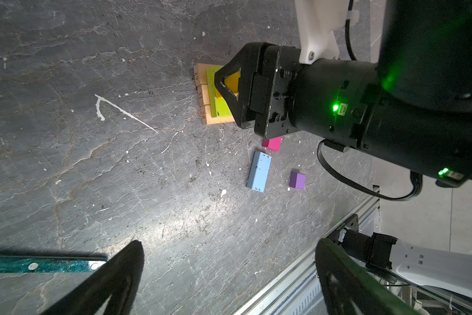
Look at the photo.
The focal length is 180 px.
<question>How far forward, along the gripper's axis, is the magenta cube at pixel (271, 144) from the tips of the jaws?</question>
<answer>About 220 mm along the axis.</answer>
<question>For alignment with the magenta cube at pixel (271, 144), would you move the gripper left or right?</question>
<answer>Hmm, right.</answer>
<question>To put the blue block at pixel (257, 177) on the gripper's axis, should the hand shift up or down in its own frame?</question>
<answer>Go down.</answer>
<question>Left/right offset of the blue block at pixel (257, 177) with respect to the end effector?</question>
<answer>Roughly 49 mm right.</answer>
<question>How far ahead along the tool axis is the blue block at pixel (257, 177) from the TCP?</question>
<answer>That'd be 184 mm.</answer>
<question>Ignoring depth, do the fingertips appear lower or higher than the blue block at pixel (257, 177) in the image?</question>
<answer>In the image, the fingertips appear lower than the blue block at pixel (257, 177).</answer>
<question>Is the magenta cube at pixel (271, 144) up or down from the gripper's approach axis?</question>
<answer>Shift down.</answer>
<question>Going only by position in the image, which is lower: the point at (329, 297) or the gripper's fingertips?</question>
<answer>The point at (329, 297) is lower in the image.</answer>
